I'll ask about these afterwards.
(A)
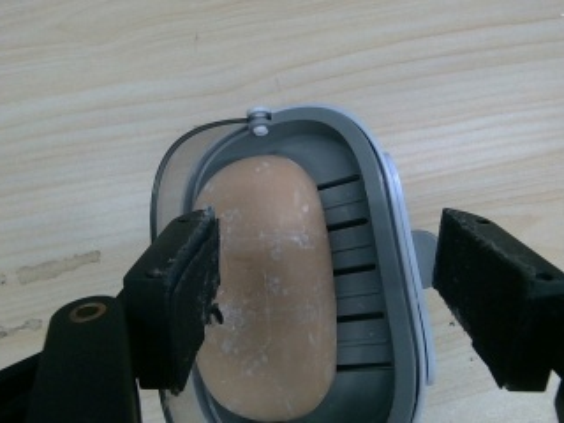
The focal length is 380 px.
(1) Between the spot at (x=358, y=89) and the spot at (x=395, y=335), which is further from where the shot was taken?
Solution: spot at (x=358, y=89)
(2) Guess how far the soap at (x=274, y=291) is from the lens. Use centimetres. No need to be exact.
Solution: 12
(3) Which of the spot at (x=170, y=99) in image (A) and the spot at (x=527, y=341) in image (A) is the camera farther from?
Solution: spot at (x=170, y=99) in image (A)
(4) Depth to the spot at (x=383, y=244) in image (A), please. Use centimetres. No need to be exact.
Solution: 13
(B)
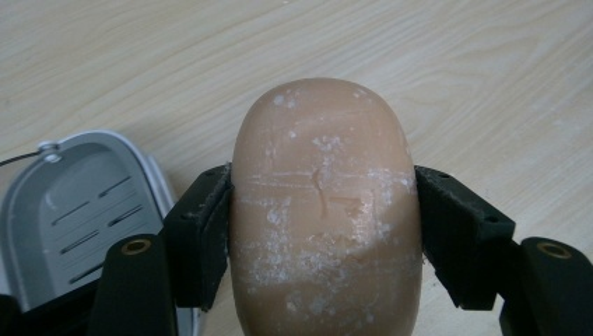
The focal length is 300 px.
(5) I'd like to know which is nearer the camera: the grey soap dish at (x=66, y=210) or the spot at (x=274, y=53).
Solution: grey soap dish at (x=66, y=210)
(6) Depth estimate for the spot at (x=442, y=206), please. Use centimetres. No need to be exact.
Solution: 8
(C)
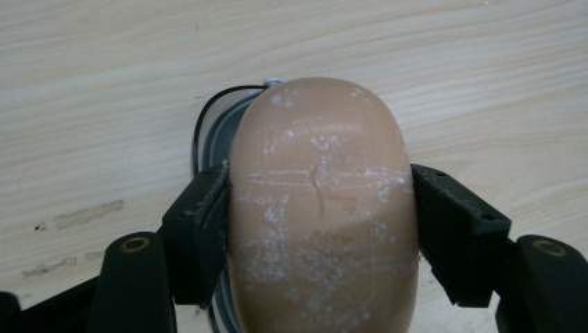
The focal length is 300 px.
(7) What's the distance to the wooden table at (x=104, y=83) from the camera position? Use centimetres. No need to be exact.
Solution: 19
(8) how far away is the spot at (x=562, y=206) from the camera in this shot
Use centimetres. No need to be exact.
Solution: 19
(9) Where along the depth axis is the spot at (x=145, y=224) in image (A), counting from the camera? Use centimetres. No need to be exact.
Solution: 18
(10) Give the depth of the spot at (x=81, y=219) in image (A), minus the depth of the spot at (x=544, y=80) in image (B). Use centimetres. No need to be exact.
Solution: -4
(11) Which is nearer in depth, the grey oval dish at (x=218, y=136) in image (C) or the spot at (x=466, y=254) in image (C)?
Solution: spot at (x=466, y=254) in image (C)
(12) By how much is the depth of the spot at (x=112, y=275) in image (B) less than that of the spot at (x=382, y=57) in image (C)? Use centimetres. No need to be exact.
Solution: 15
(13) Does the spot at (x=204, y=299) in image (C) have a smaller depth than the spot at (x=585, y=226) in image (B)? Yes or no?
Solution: Yes
